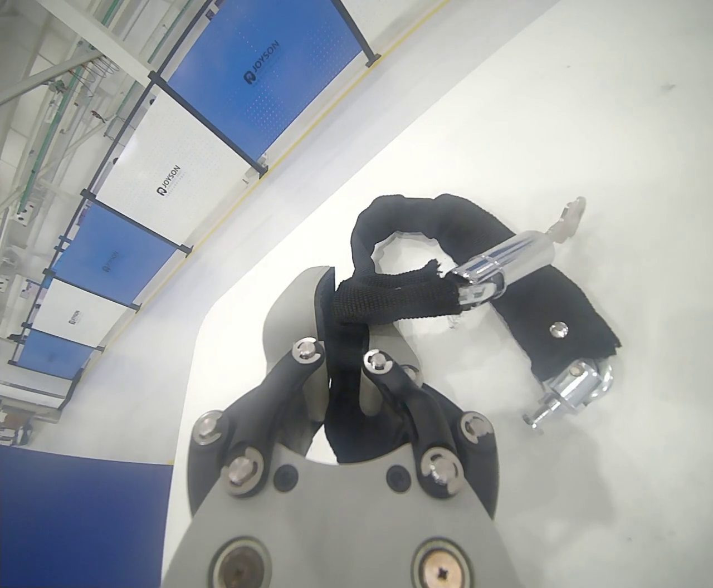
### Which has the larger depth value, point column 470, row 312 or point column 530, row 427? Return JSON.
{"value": "point column 470, row 312"}

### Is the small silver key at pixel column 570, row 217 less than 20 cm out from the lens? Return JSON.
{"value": true}

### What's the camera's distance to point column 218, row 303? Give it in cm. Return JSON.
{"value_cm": 40.7}

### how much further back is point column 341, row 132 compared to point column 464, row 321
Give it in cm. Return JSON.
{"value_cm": 178.8}

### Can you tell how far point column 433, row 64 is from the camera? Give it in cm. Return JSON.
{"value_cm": 157.7}

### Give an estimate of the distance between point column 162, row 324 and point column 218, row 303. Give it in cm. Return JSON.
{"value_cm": 266.8}

